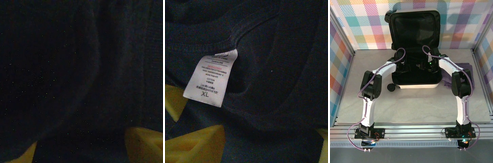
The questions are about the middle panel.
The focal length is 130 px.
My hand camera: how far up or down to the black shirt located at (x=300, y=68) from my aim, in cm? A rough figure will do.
Should be 5 cm up.
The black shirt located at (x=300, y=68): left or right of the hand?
It's right for the black shirt located at (x=300, y=68).
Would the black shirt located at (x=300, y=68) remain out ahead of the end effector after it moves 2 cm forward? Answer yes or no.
no
